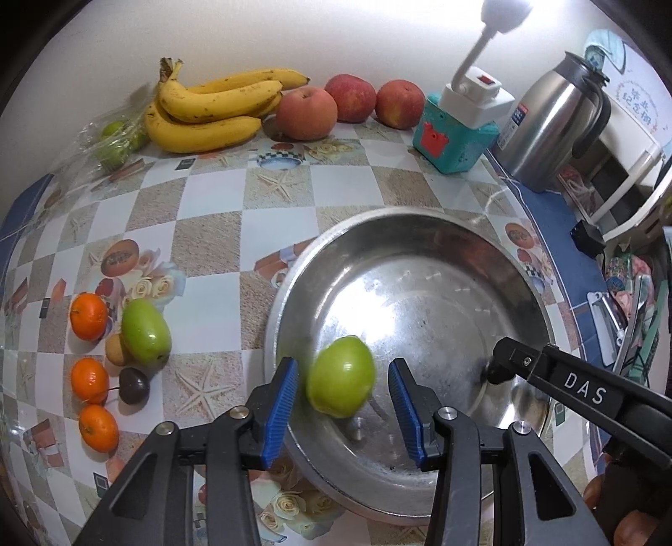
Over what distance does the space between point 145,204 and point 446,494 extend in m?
0.308

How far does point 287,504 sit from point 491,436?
13.7 cm

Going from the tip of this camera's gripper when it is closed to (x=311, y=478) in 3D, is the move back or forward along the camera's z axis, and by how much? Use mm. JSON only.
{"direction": "back", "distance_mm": 19}

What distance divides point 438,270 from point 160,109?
37.1cm

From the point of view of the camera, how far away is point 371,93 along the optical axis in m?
0.260

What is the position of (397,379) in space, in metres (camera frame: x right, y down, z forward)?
(0.023, 0.034, 0.100)

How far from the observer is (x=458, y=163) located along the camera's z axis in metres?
0.258

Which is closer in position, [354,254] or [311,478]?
[311,478]

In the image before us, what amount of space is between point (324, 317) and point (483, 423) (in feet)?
0.497

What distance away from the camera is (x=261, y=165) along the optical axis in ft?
0.769

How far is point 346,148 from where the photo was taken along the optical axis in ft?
0.869

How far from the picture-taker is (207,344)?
0.163 metres

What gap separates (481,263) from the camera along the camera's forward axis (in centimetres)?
20.5

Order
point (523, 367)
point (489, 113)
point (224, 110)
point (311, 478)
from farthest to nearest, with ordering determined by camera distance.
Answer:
point (224, 110), point (489, 113), point (523, 367), point (311, 478)

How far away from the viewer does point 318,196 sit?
0.743 feet

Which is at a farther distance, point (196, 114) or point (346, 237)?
point (196, 114)

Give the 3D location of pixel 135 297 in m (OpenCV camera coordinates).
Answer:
(-0.170, 0.001, 0.165)

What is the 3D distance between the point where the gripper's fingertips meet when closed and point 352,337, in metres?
0.029

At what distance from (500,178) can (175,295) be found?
1.402 ft

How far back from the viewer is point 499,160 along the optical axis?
32.9 cm

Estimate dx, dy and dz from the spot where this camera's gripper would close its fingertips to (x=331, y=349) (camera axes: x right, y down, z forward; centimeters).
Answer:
(-0.5, -0.4, 1.5)

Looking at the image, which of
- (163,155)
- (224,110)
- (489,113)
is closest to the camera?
(489,113)

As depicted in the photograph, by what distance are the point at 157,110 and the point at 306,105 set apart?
0.194 metres

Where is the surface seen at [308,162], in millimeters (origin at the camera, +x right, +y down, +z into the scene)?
(-34, -140, 244)

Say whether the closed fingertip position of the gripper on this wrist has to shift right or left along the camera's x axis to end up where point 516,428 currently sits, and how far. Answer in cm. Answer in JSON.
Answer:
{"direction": "right", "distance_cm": 5.7}

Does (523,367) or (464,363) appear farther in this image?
(464,363)

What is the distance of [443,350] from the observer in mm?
185
